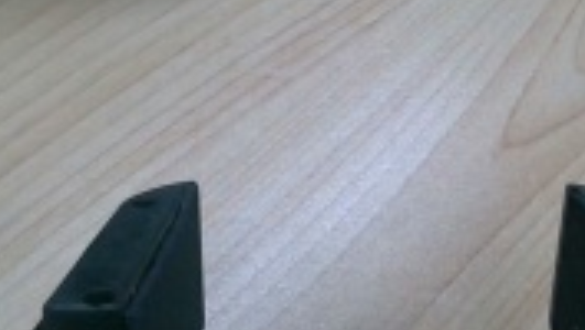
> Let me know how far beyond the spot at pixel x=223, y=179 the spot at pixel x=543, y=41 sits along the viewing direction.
about 2.4cm
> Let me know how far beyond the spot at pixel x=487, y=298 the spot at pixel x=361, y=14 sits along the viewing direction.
about 4.9cm
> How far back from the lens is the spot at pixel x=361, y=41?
about 17.4cm
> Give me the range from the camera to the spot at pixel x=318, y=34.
about 17.5cm
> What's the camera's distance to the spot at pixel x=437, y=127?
about 15.7cm
